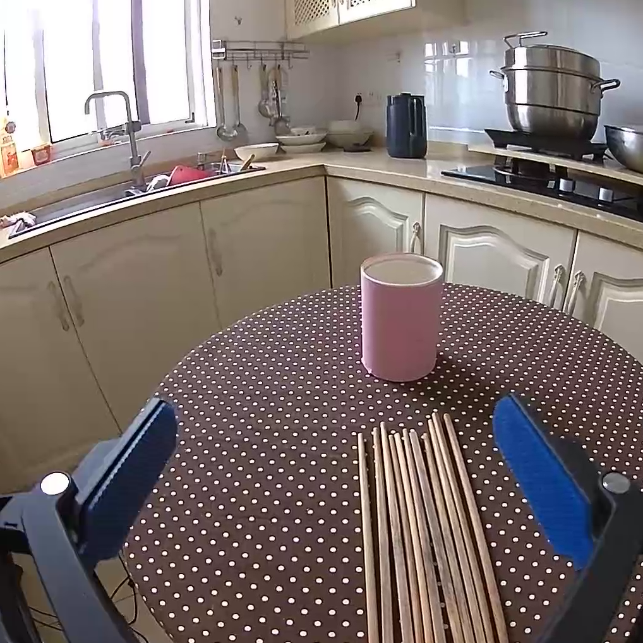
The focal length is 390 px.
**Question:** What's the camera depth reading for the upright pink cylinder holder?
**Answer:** 0.37 meters.

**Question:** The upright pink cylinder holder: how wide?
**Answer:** Best guess: 0.08 meters.

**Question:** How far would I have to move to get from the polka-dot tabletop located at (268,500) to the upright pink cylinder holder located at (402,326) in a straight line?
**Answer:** approx 0.20 meters

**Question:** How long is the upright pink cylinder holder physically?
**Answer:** Around 0.14 meters long.

